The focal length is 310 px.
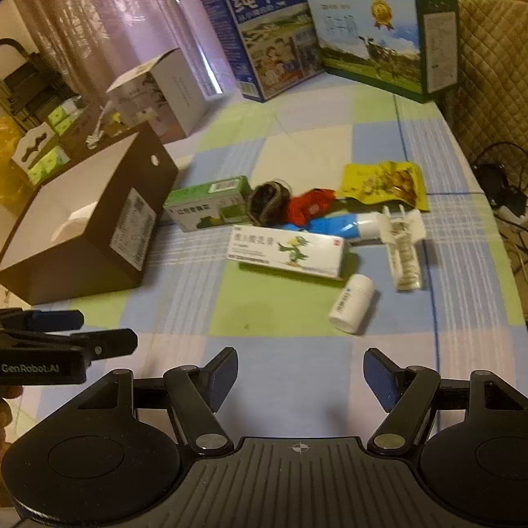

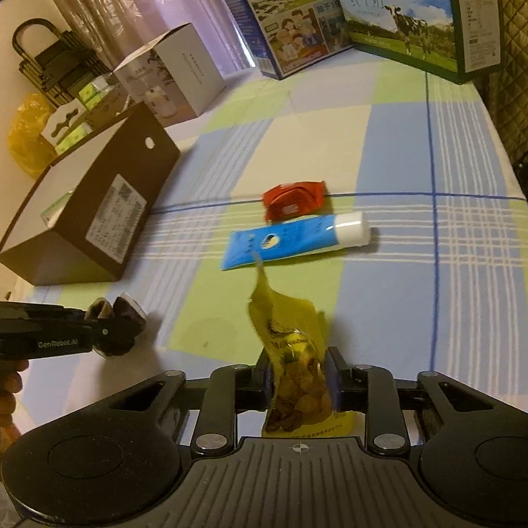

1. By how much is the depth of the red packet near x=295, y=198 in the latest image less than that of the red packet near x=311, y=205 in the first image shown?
0.057 m
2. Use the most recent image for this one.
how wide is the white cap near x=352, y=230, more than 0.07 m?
no
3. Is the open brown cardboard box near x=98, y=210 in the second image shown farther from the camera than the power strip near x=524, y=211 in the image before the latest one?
no
